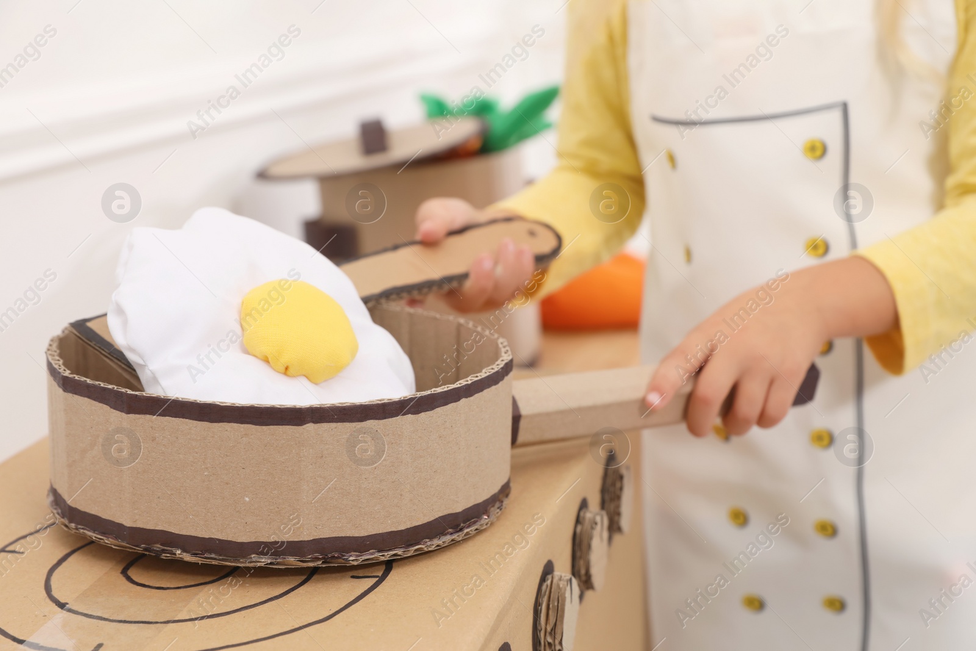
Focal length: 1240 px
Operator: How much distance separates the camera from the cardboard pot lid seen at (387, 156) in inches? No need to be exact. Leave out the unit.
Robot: 37
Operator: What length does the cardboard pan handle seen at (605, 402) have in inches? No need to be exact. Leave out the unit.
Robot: 6
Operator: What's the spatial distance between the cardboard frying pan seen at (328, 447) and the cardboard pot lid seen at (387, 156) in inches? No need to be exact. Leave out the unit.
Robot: 18
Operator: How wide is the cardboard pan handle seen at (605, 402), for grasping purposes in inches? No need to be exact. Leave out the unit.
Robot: 1
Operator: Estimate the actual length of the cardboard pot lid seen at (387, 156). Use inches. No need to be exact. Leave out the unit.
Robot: 7
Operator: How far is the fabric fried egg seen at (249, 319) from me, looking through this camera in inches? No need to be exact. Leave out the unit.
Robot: 21
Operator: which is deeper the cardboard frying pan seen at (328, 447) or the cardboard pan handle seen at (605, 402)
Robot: cardboard pan handle
